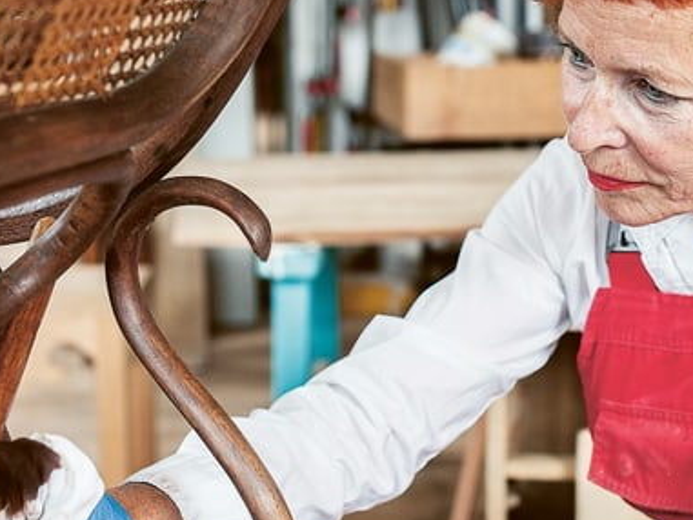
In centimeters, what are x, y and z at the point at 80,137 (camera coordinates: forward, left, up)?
(68, 12, 6)

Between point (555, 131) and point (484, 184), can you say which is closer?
point (484, 184)

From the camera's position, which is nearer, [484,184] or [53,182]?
[53,182]

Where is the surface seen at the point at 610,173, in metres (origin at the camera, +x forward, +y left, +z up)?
(1.25, -0.22, 0.07)

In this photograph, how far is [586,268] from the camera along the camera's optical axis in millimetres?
1444

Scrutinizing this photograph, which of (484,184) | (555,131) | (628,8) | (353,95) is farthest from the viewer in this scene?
(353,95)

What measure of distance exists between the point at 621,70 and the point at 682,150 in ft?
0.27

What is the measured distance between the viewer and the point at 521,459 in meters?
2.65

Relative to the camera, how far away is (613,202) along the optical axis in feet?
4.19

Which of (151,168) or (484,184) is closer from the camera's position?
(151,168)

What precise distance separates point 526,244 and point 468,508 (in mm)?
1540

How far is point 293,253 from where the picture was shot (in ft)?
8.83

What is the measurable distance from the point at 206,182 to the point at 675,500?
64cm

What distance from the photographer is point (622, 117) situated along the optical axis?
1.22 m

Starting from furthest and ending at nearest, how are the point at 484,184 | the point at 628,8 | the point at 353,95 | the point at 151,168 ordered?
the point at 353,95 → the point at 484,184 → the point at 628,8 → the point at 151,168

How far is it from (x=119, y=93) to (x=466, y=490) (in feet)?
7.47

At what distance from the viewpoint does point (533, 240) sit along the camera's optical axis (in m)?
1.47

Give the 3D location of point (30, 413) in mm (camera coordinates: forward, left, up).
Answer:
(4017, 855, -415)

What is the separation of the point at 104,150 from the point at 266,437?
2.01 ft

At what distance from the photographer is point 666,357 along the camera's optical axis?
1.37m

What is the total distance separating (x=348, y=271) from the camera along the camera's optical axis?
19.0 feet

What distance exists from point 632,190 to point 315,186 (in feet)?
5.77

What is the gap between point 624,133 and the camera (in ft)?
4.01
